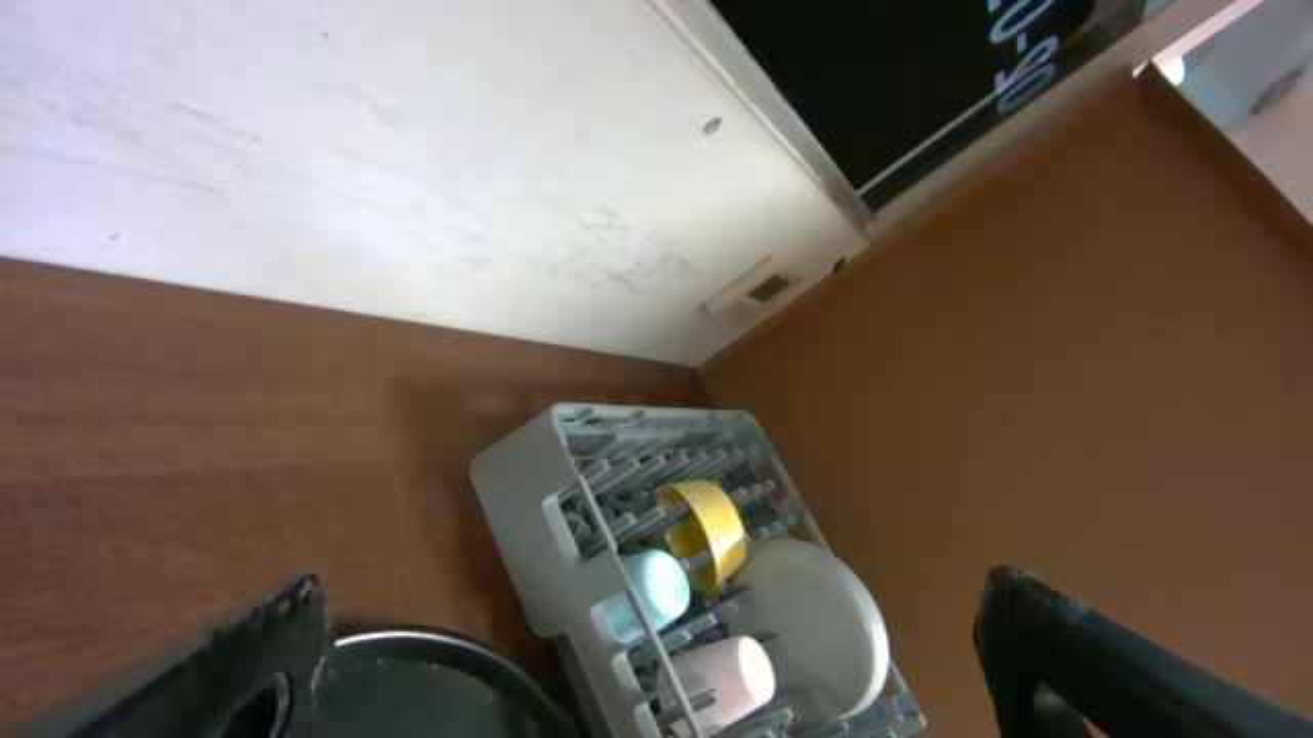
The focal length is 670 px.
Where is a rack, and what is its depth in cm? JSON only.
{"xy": [571, 474], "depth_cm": 54.6}
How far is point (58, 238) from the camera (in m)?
0.401
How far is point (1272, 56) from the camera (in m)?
0.917
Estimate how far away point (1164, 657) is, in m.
0.067
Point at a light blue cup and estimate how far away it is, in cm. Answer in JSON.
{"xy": [653, 570], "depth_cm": 54.4}
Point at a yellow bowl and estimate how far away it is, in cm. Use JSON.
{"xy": [708, 531], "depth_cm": 65.2}
